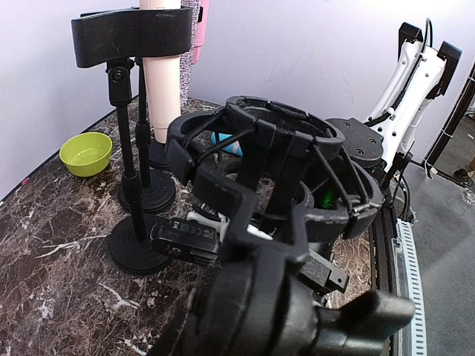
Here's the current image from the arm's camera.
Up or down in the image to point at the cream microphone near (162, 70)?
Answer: up
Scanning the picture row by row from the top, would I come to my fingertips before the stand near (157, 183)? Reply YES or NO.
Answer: NO
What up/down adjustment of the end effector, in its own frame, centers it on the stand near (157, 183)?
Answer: down 0.106 m
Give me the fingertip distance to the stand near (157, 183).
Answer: about 0.392 m
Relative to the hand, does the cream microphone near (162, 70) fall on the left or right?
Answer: left
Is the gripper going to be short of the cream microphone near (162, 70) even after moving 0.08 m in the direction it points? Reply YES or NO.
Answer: YES
